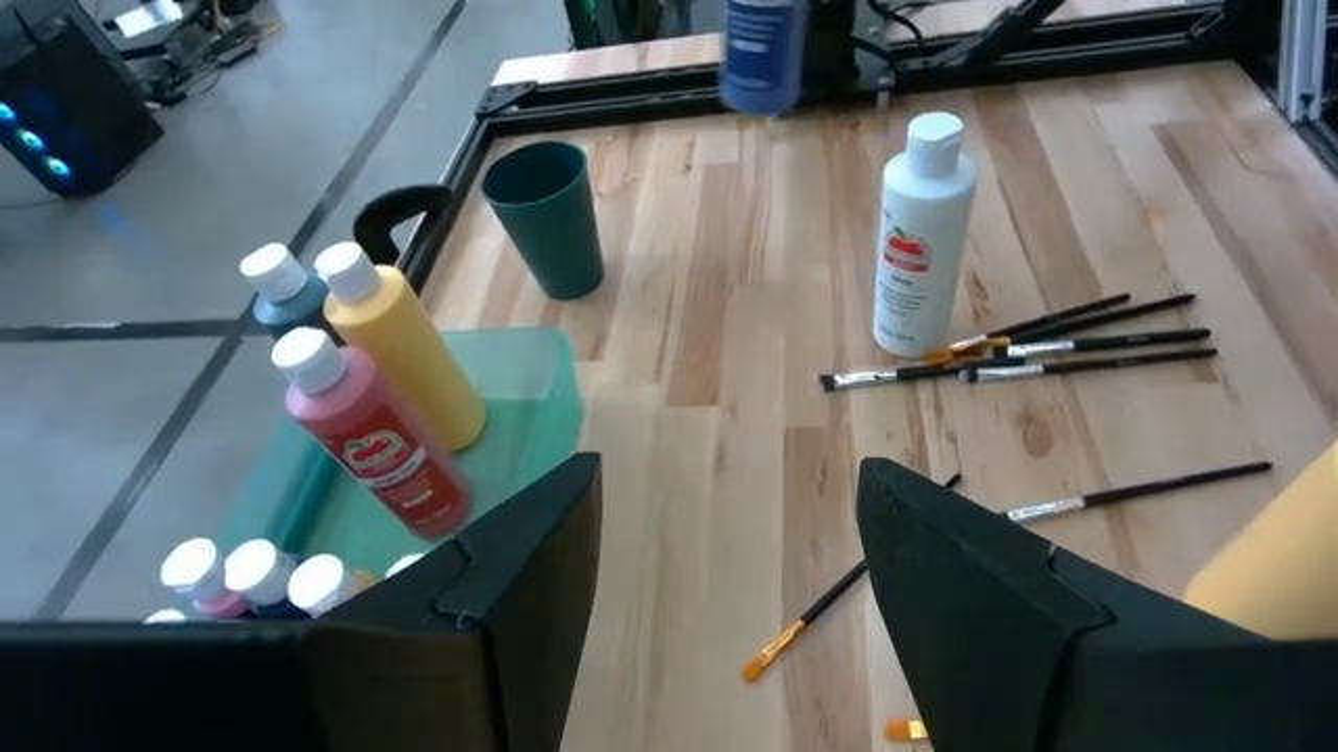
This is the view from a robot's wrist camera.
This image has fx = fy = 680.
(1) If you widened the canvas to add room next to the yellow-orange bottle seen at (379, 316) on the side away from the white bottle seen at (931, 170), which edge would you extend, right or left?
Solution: left
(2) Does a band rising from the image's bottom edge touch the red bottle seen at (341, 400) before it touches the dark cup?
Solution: yes
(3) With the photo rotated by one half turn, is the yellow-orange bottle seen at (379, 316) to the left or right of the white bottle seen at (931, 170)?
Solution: right
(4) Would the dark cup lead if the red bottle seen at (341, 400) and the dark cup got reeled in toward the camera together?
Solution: no
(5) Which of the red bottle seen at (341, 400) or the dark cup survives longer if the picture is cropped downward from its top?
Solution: the red bottle
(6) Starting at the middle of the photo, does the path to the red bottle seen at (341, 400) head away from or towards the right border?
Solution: away from
